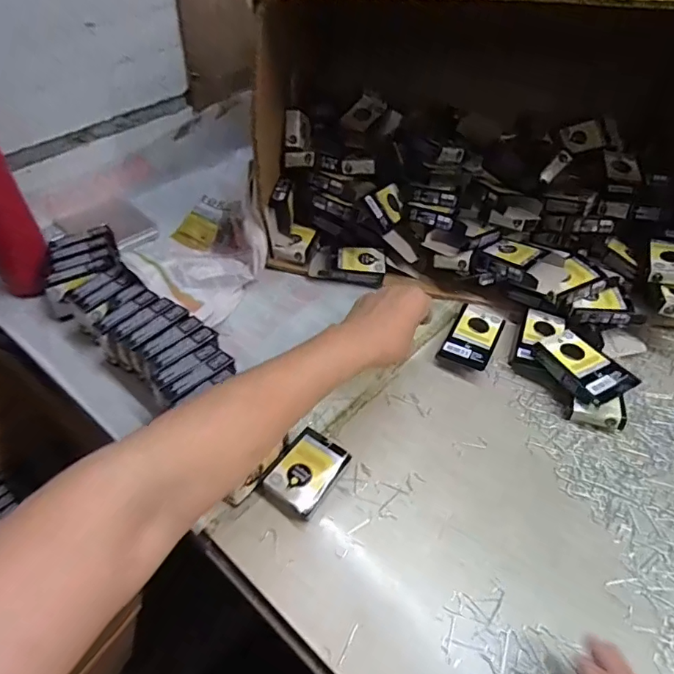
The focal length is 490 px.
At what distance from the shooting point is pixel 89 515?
0.812 feet

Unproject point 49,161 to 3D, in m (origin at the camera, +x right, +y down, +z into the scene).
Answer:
(-0.391, -0.238, 0.667)

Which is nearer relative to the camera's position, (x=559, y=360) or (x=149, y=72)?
(x=559, y=360)

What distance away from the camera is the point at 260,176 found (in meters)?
0.595

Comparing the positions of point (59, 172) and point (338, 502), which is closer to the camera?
point (338, 502)

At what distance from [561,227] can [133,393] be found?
563 mm

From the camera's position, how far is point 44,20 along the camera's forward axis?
23.91 inches

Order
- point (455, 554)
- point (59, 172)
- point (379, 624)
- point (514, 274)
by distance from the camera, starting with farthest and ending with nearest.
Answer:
point (59, 172) → point (514, 274) → point (455, 554) → point (379, 624)

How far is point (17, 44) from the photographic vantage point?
1.973ft

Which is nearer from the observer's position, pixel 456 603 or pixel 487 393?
pixel 456 603

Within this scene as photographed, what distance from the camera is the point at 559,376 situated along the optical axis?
0.539 metres

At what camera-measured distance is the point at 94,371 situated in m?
0.538

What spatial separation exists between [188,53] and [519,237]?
0.562 meters

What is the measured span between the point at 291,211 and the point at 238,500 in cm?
39.3

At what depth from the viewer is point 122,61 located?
694 mm

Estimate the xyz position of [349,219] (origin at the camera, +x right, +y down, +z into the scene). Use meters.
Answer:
(0.016, -0.157, 0.656)

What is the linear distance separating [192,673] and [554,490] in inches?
20.72

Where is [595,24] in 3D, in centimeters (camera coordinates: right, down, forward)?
(42.2, -50.9, 79.9)

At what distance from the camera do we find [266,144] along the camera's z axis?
580mm

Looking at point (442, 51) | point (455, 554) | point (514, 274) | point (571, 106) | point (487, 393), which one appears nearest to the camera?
point (455, 554)

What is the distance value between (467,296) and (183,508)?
0.478 metres

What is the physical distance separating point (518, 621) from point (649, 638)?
0.333ft

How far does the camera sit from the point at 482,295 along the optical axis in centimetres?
66.9
